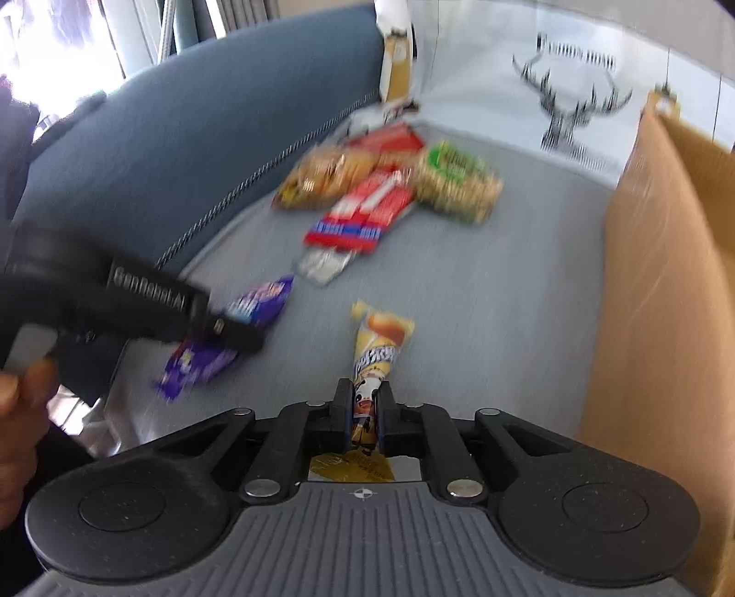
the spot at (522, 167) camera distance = 325mm.
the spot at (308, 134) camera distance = 346mm.
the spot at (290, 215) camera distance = 288mm.
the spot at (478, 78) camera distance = 407mm.
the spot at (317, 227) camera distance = 261mm.
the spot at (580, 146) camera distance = 360mm.
